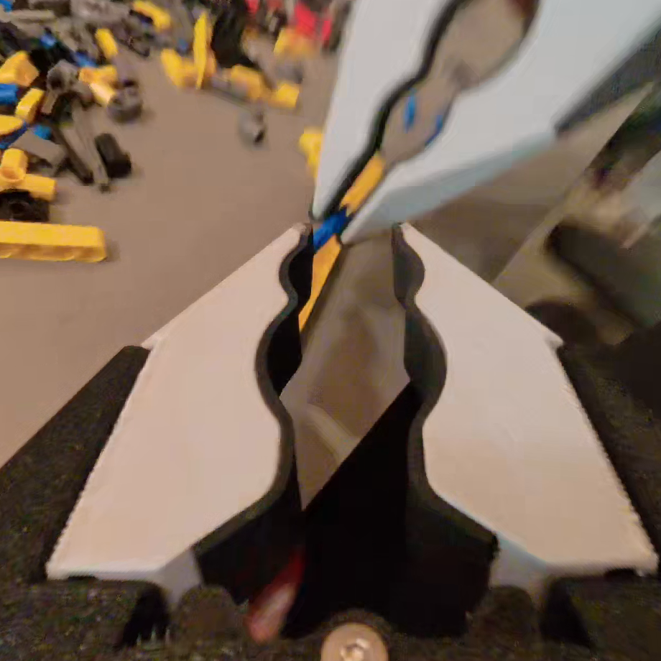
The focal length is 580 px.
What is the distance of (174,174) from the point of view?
0.705ft

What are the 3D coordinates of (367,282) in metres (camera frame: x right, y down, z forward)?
(0.015, -0.020, 0.225)

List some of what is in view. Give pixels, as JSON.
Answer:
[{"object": "yellow beam", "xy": [320, 276]}]

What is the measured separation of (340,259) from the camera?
0.740ft

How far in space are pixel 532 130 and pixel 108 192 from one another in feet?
0.454

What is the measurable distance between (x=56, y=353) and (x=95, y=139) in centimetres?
8.3

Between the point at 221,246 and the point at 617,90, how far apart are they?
0.434ft

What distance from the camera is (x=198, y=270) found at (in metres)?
0.195

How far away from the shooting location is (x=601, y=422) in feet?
0.264

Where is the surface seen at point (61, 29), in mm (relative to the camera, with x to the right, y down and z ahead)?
(-105, -120, 226)

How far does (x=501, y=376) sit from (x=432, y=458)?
20 millimetres

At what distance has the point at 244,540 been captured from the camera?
0.231 ft

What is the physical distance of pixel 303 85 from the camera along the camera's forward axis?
286 millimetres

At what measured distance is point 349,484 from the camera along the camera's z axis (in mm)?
184

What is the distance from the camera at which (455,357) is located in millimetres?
93
